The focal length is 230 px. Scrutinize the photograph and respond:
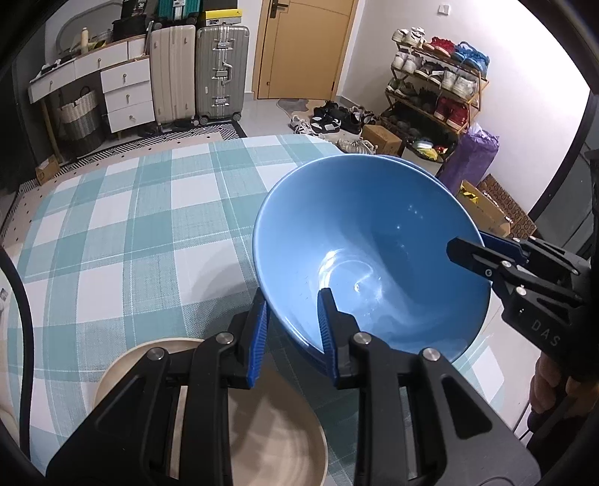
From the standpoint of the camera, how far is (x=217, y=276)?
25.9 cm

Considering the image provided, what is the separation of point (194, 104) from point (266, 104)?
2.489ft

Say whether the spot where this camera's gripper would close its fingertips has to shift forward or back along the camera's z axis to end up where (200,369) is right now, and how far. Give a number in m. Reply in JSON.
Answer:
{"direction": "back", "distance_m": 0.074}

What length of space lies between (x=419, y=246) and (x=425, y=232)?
13 mm

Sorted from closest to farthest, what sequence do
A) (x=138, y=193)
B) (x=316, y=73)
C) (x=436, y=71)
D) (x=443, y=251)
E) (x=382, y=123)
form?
(x=443, y=251)
(x=138, y=193)
(x=436, y=71)
(x=382, y=123)
(x=316, y=73)

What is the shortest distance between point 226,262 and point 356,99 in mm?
2558

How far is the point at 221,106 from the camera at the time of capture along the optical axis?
1.465 metres

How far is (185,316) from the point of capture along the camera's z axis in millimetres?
221

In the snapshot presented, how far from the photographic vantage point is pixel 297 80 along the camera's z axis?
79.70 inches

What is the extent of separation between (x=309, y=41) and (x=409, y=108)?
4.036 feet

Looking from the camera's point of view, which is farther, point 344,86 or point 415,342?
point 344,86

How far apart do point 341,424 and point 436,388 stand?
0.602 ft

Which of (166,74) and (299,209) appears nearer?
(299,209)

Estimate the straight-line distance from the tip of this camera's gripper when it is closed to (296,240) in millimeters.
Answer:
46

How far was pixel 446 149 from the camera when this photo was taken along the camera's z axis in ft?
3.535

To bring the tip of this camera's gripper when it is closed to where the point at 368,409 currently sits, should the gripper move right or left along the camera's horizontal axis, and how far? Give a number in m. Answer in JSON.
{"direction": "right", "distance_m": 0.019}

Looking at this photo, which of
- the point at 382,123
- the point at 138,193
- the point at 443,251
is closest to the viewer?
the point at 443,251

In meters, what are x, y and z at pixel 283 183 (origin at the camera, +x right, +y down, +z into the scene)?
(-0.006, -0.032, 0.148)

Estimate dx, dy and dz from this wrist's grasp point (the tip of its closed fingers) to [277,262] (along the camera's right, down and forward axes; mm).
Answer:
(-10, -17, 12)

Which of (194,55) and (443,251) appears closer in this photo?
(443,251)

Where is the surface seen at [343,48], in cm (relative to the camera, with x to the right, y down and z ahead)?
(54.9, -201.0, 185.2)

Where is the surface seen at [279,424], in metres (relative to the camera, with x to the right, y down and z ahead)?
(-0.012, 0.170, 0.151)

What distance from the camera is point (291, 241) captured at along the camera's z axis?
161 millimetres

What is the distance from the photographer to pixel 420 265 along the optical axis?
17.4cm

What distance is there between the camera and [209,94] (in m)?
1.354

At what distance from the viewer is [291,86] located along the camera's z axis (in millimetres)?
2060

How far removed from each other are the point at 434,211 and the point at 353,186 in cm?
7.1
